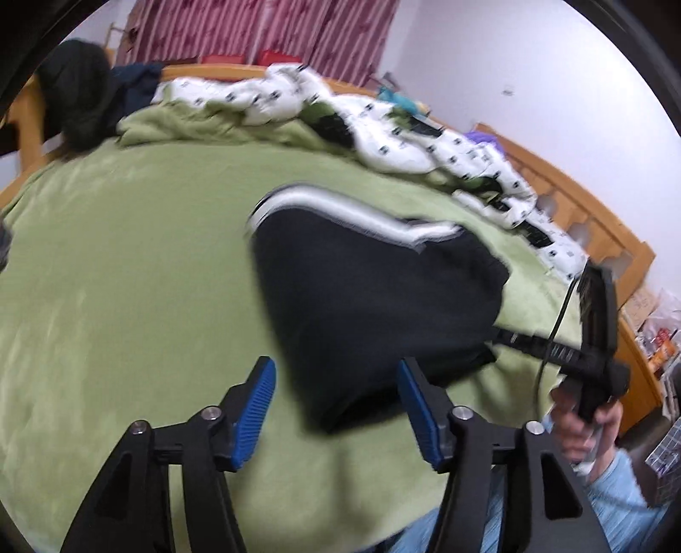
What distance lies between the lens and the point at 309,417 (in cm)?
18.7

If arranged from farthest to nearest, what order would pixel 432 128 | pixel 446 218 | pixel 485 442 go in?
1. pixel 432 128
2. pixel 446 218
3. pixel 485 442

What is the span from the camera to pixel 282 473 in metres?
0.149

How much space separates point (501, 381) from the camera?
10.69 inches

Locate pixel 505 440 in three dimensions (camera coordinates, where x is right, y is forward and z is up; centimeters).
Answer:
(5.4, 6.1, -4.6)

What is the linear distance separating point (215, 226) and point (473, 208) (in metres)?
0.812

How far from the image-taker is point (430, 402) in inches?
3.24

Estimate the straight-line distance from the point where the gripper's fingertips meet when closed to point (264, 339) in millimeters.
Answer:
115

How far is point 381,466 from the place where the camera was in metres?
0.171

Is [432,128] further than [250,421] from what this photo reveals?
Yes

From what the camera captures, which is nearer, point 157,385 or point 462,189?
point 157,385

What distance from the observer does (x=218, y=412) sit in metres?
0.073

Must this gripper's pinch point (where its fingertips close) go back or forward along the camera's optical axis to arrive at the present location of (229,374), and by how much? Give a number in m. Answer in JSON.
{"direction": "forward", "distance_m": 0.061}

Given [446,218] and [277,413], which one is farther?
[446,218]

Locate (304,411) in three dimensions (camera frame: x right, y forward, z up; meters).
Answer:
(-0.024, 0.190, -0.090)

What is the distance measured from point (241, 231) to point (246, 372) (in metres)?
0.210

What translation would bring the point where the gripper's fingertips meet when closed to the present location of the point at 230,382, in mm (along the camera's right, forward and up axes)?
(-83, 57, -33)

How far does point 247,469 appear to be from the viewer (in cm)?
14.3

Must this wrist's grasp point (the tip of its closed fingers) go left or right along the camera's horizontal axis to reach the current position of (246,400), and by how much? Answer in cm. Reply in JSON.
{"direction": "left", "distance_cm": 3.1}

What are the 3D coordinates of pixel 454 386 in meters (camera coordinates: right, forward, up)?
(0.127, 0.248, -0.097)

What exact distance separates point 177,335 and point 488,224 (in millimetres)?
900

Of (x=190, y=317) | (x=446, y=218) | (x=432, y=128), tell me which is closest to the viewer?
(x=190, y=317)

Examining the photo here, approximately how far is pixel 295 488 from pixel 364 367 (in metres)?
0.101

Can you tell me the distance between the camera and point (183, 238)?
290 millimetres

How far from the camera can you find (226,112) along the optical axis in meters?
0.566

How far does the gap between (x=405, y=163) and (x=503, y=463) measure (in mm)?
829

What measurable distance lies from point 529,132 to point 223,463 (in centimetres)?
177.7
